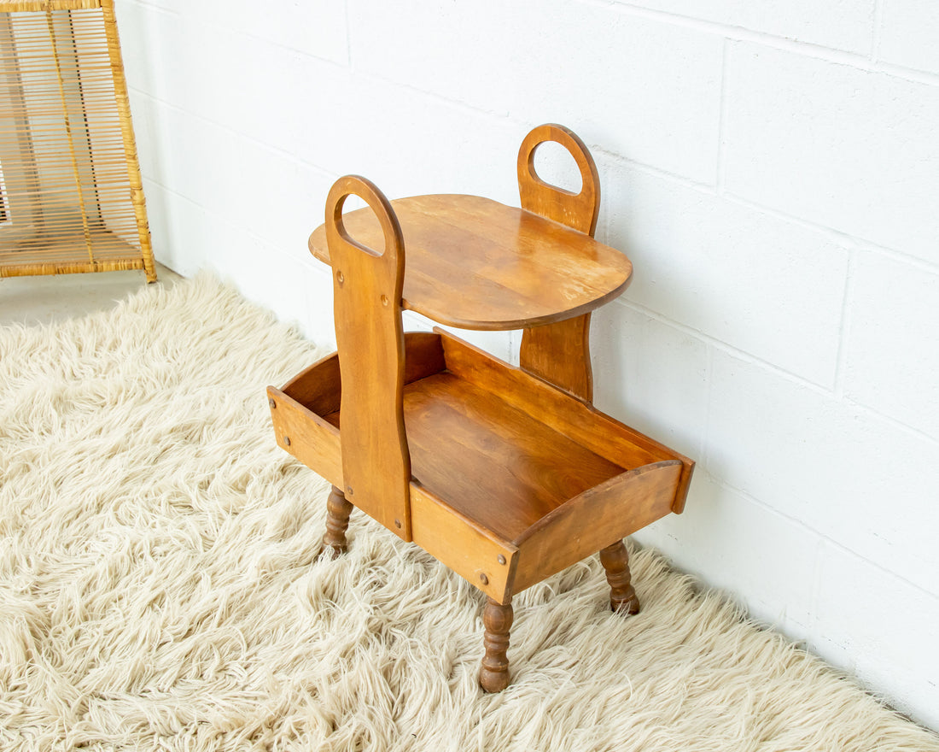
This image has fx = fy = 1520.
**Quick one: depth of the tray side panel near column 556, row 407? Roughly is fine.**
The tray side panel near column 556, row 407 sits about 1.9m away.

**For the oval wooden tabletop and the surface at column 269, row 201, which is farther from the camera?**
The surface at column 269, row 201 lies farther out.

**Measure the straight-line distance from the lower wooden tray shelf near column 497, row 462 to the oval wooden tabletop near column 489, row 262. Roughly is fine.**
Best guess: 0.3m.

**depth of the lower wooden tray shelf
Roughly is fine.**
1.8m.

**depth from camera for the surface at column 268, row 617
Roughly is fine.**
Depth: 1.9m.

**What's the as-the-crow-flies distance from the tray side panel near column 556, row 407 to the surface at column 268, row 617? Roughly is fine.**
Roughly 0.4m in a straight line.

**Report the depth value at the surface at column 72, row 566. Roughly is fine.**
Around 1.9m.

